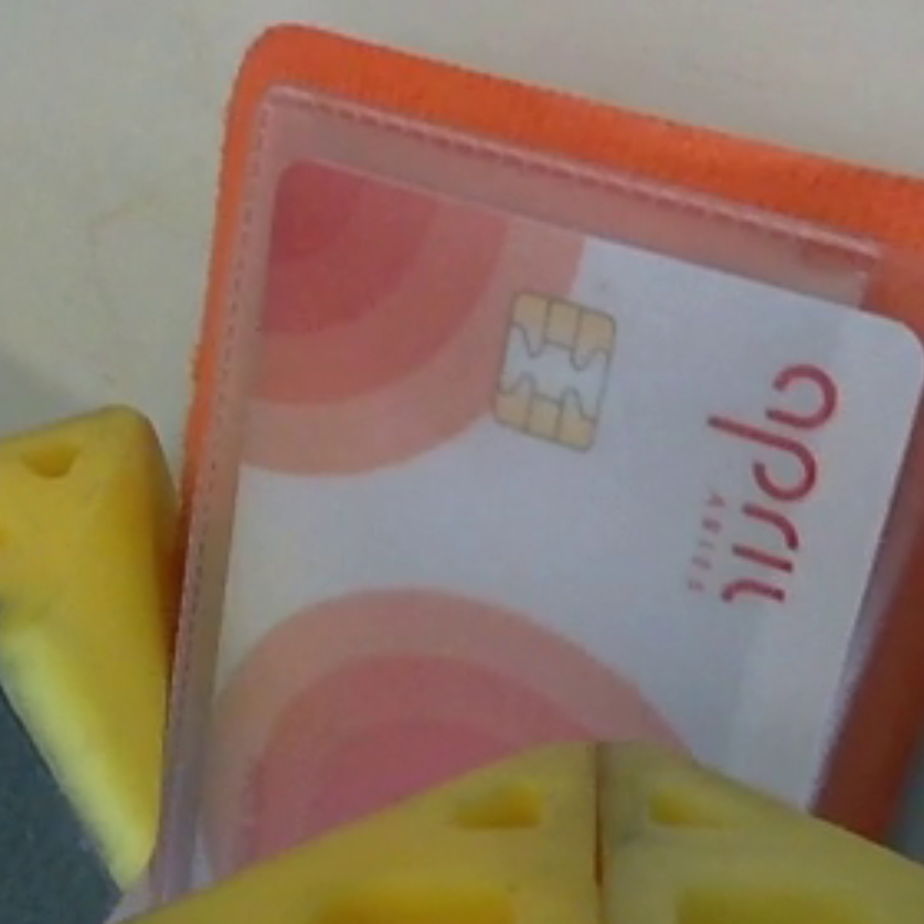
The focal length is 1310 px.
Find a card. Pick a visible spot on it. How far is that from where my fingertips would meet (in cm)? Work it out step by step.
Where the fingertips would meet: pixel (598, 809), depth ≈ 9.4 cm
Card: pixel (567, 478), depth ≈ 10.2 cm
Forward = object depth - fingertip depth = 10.2 - 9.4 = 0.8 cm
Right of the fingertips ≈ -0.2 cm
Down from the fingertips ≈ -2.3 cm
Total distance = √(forward² + right² + down²) = √(0.8² + (-0.2)² + (-2.3)²) = 2.4 cm
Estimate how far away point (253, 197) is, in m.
0.11
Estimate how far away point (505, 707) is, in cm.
10.7
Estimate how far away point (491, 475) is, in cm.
10.4
